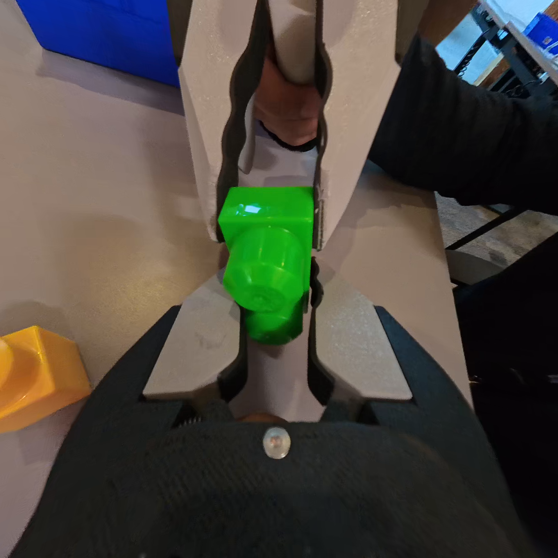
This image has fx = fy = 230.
(1) What distance separates the surface at (145, 219) from the camera? Give it in m. Tell me briefly.
Solution: The depth of the surface at (145, 219) is 0.181 m.
(2) What distance separates the surface at (238, 377) from the camera? Give it in m. Tell me briefly.
Solution: The depth of the surface at (238, 377) is 0.073 m.
(3) What distance separates the surface at (227, 43) from the camera? Give it in m. Tell me briefly.
Solution: The depth of the surface at (227, 43) is 0.083 m.
(4) What distance separates the surface at (316, 396) from the camera? Give it in m. Tell me briefly.
Solution: The depth of the surface at (316, 396) is 0.077 m.
(5) What distance separates the surface at (200, 307) from the camera? Give it in m. Tell me briefly.
Solution: The depth of the surface at (200, 307) is 0.092 m.
